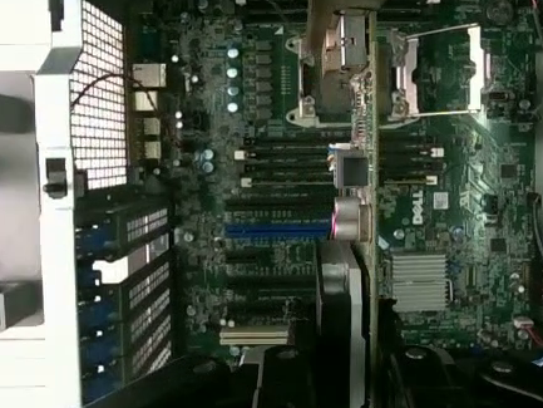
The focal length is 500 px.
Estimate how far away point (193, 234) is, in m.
0.387
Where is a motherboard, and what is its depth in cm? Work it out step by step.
Position in the image: (245, 123)
Edge pixels: (146, 165), (532, 161)
Span in the image = sqrt((532 - 146)**2 + (165 - 161)**2) = 386 px
Real span ~ 29.9 cm
Depth = focal length * real span / span in the image = 500 * 29.9 / 386 = 38.7 cm
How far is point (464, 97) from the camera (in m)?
0.383
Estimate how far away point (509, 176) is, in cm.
38.4
